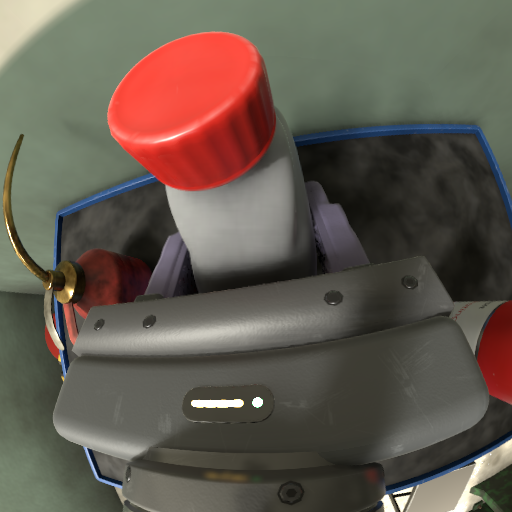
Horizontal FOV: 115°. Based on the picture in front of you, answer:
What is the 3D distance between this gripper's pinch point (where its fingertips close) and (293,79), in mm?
141

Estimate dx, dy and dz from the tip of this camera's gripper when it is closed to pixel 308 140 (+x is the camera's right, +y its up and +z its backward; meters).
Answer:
(0.063, 0.107, -0.126)

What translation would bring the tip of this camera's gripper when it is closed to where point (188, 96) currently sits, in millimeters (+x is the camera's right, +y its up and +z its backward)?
(-13, 2, 107)

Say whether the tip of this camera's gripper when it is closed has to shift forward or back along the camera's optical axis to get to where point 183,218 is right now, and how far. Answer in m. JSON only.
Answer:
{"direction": "back", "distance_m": 0.069}

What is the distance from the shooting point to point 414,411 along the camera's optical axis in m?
0.034

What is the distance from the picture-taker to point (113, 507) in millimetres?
1019

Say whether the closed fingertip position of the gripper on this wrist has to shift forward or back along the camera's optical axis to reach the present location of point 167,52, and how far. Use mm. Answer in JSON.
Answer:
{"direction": "back", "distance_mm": 103}

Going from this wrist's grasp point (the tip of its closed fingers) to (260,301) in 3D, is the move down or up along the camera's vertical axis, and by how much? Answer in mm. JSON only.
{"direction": "down", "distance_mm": 41}

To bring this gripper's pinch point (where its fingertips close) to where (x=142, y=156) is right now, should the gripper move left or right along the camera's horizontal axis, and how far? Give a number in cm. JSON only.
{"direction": "left", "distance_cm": 2.3}

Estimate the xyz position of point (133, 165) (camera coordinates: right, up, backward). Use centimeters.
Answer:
(-15.4, 11.4, -28.2)

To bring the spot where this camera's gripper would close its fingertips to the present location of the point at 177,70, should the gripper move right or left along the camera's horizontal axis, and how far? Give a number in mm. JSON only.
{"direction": "left", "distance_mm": 17}

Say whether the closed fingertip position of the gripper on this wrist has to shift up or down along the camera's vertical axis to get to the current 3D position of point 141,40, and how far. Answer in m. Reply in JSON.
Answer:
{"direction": "up", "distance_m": 0.125}

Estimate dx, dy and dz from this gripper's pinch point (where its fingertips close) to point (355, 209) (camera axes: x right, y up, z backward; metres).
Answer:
(0.109, 0.022, -0.111)

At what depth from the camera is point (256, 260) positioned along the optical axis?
0.085 meters

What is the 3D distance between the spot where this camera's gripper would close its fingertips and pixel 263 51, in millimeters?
133

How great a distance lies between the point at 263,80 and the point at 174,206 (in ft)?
0.167

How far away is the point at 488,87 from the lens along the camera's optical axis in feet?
0.540

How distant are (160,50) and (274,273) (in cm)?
7.8

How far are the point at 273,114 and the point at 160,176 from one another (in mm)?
32

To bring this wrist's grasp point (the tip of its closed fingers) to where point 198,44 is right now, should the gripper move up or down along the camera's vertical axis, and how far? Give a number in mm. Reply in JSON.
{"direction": "up", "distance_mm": 22}
